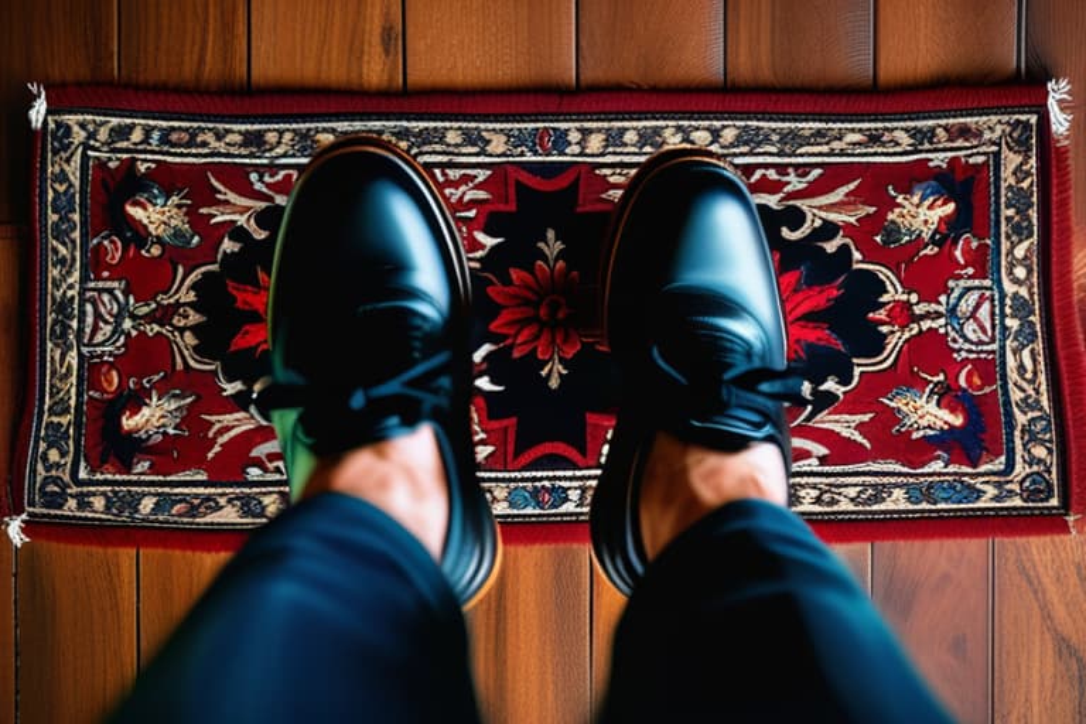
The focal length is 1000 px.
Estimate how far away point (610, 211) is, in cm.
63.2
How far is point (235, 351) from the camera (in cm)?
63.5
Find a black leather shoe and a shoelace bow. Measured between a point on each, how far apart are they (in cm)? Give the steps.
Black leather shoe: pixel (374, 331), depth ≈ 59.0 cm
Shoelace bow: pixel (362, 396), depth ≈ 56.4 cm
Gap in the image plane ≈ 3.7 cm
Depth gap = 59.0 − 56.4 = 2.6 cm
Straight-line distance = √(gap in the image plane² + depth gap²) = √(3.7² + 2.6²) = 4.5 cm
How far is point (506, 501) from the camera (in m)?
0.635
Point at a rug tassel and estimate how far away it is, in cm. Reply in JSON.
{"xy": [1059, 109], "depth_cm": 63.6}
